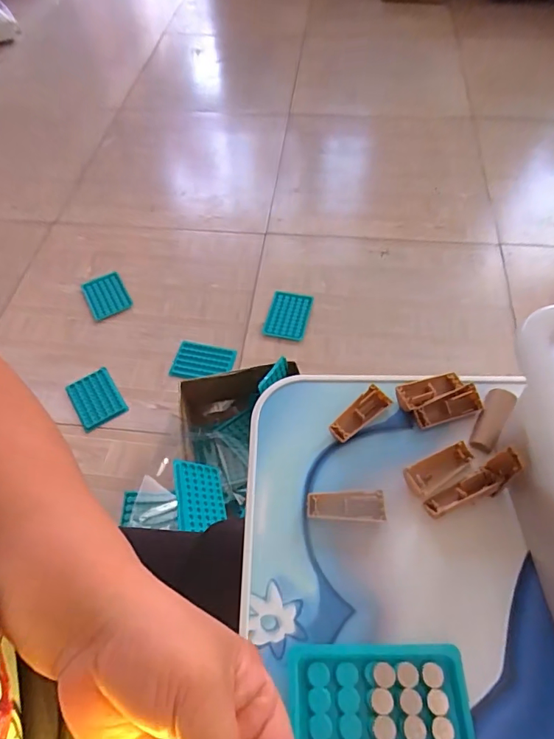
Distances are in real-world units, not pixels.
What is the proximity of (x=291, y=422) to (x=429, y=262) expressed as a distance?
1.008m

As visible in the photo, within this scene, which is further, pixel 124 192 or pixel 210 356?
pixel 124 192

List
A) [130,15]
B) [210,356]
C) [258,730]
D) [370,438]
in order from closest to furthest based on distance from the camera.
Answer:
1. [258,730]
2. [370,438]
3. [210,356]
4. [130,15]

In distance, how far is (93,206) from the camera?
1.393m

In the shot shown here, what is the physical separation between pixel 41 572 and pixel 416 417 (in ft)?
0.818

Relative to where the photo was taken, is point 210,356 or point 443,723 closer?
point 443,723

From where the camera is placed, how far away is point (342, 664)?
0.831ft

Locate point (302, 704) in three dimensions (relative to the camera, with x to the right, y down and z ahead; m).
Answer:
(0.014, 0.181, 0.246)

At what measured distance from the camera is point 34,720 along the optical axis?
0.231 m

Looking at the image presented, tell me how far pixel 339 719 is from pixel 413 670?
0.047m

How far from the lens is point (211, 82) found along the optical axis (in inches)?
80.50

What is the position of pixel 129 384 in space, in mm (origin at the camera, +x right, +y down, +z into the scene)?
(-317, 32, 978)

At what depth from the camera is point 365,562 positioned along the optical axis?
0.943ft

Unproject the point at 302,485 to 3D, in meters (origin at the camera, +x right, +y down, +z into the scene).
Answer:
(0.017, 0.080, 0.313)

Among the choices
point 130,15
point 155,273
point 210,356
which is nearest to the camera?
point 210,356

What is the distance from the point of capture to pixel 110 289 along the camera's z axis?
1.106 m

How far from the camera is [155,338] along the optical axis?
3.447 feet

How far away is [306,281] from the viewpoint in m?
1.132

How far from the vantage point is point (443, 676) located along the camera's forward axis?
0.246 meters

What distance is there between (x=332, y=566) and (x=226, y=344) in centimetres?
79.3

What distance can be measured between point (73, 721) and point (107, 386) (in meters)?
0.823

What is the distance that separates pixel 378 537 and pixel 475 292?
965mm

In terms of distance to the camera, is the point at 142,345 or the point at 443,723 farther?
the point at 142,345
